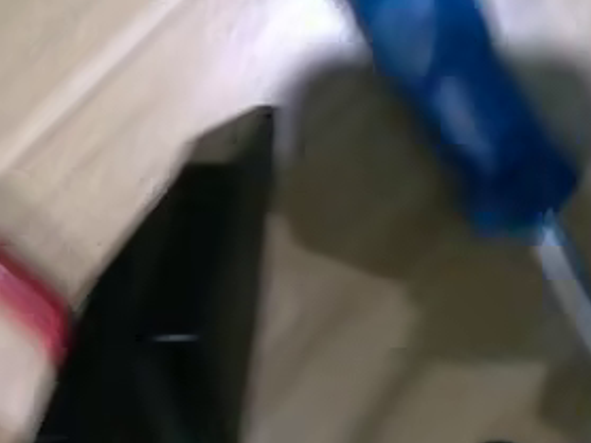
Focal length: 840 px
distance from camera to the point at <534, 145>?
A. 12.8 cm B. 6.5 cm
A
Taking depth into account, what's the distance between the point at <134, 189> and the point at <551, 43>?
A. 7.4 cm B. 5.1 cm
A
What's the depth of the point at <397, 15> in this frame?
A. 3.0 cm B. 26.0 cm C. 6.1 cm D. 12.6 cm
D
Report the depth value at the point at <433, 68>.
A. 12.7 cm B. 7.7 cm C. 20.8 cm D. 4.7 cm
A
